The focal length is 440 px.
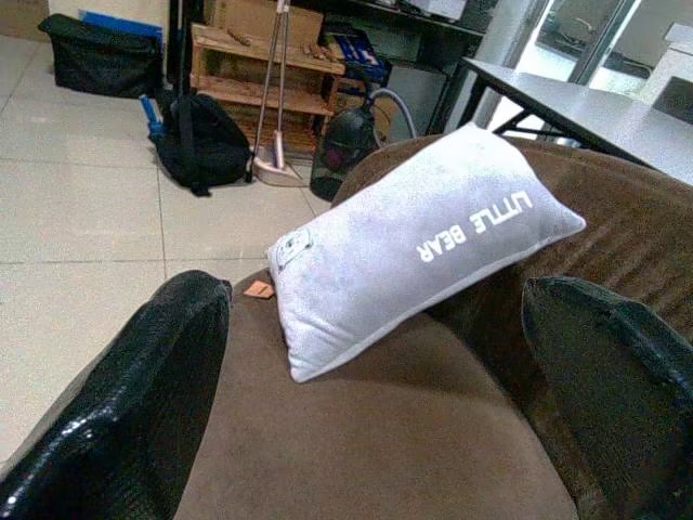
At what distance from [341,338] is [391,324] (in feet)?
0.226

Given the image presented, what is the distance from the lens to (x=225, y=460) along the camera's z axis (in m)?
0.488

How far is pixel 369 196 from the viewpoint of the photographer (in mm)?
623

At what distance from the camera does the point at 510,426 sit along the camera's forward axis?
633mm

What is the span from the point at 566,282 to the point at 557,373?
0.77 inches

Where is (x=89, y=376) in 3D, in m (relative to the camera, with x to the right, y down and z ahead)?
(-0.036, 0.016, 0.061)

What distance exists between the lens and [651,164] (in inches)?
28.77

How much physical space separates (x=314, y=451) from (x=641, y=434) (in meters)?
0.486

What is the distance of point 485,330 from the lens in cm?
72.9

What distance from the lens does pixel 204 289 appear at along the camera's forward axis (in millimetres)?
85

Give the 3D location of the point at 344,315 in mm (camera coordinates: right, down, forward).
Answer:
(-3, 73, 560)

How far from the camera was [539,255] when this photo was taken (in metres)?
0.669

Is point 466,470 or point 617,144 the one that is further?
point 617,144

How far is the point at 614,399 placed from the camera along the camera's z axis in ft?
0.244

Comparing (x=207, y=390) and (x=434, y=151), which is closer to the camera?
(x=207, y=390)

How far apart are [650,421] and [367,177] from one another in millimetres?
704

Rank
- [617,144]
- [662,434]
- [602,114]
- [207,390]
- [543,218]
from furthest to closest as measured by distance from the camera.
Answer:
[602,114] → [617,144] → [543,218] → [207,390] → [662,434]

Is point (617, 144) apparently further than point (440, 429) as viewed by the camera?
Yes

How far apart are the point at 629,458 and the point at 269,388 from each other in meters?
0.523

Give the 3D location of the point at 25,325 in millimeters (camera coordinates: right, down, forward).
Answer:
(-720, 149, 980)

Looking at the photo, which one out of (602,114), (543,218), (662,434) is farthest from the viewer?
(602,114)

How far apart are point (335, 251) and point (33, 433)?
53.7 centimetres

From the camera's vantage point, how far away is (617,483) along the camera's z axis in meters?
0.075
